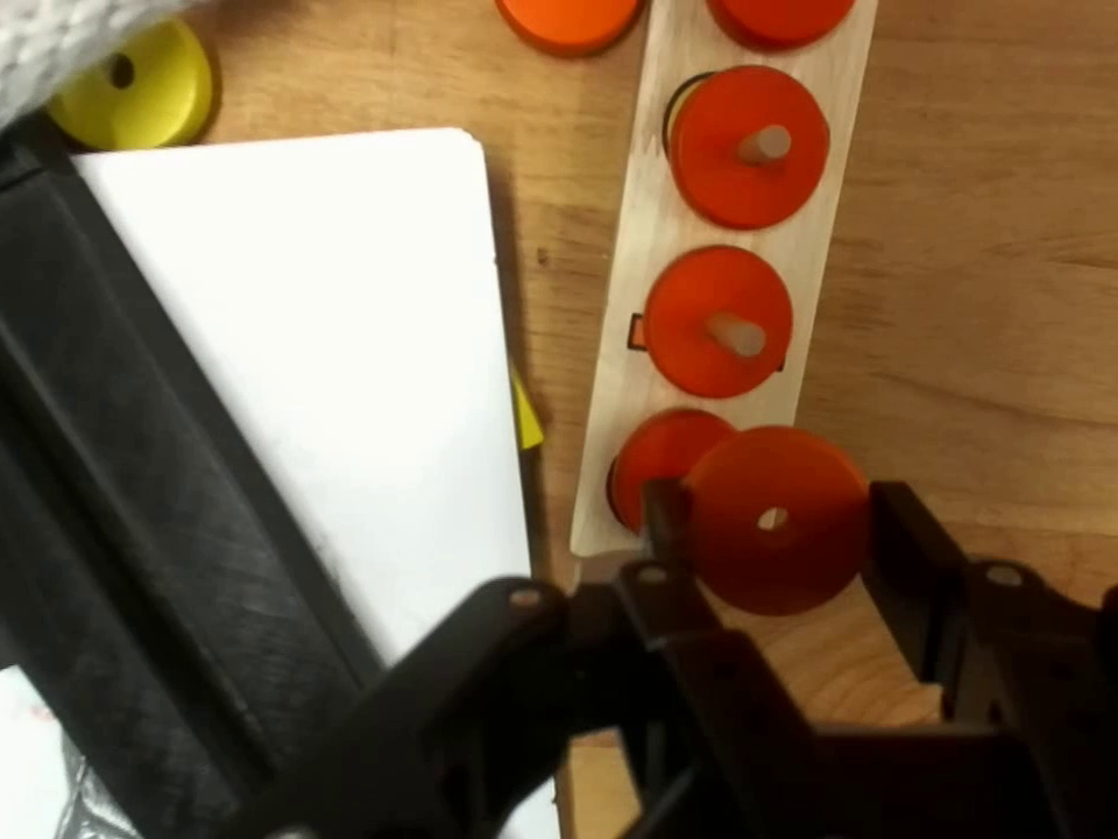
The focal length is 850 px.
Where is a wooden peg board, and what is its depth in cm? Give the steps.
Position in the image: (691, 48)
Endpoints: (613, 261), (819, 292)
Apparent span = √((819 − 613)² + (292 − 261)²) = 208 px
Real span ≈ 5.3 cm
Distance from the camera = focal length × real span / apparent span = 850 × 5.3 / 208 = 21.7 cm
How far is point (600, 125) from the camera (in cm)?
21.3
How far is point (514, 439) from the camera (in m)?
0.20
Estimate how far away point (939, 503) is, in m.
0.24
